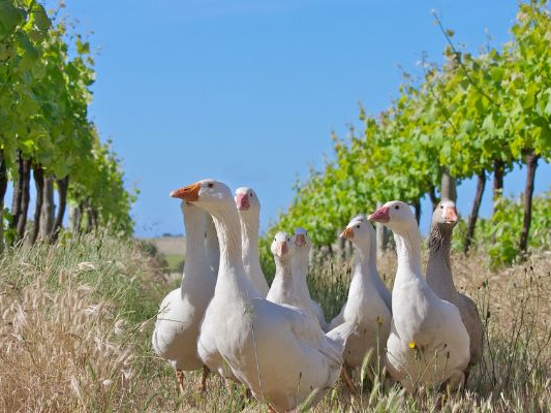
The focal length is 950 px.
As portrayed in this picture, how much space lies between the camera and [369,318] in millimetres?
6565

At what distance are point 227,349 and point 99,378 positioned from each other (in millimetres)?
721

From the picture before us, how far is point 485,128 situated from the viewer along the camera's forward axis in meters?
15.1

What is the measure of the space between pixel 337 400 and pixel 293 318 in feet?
2.88

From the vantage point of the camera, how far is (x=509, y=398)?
6260 millimetres

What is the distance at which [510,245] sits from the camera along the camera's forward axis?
14.9 m

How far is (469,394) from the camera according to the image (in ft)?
20.5

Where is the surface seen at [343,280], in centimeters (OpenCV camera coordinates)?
(99, 107, 1382)

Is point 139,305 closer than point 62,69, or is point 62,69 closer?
point 139,305

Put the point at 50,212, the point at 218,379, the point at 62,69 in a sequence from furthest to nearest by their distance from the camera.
the point at 50,212 > the point at 62,69 > the point at 218,379

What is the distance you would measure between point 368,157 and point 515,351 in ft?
64.9

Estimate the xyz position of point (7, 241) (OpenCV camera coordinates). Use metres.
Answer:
(-4.03, 0.52, 14.28)

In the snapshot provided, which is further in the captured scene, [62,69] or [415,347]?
[62,69]

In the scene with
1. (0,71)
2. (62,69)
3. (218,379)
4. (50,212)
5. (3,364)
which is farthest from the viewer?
(50,212)

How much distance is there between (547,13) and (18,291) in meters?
8.14

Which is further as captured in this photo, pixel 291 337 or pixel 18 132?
pixel 18 132

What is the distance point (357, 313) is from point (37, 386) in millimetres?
2408

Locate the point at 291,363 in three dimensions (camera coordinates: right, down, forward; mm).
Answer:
(85, 869, 5239)

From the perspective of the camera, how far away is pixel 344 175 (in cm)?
2901

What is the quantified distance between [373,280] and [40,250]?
15.9 ft

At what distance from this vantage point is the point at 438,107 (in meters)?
16.3

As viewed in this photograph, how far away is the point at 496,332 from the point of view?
9.16 m

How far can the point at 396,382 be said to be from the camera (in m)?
6.78
